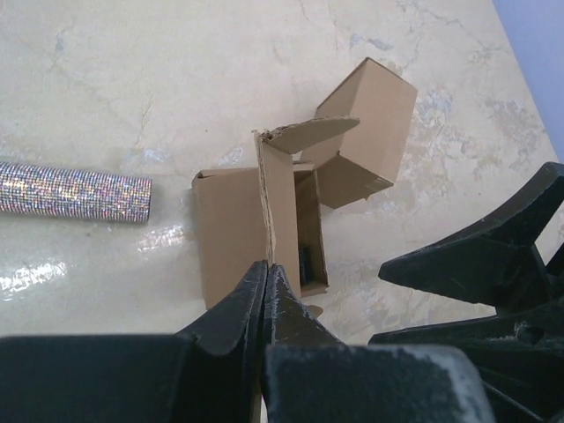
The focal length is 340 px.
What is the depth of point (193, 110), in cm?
35.4
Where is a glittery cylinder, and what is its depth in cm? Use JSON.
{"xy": [32, 189], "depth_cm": 25.6}
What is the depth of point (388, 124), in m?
0.311
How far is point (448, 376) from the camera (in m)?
0.032
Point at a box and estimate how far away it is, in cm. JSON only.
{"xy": [357, 163], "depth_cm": 29.0}
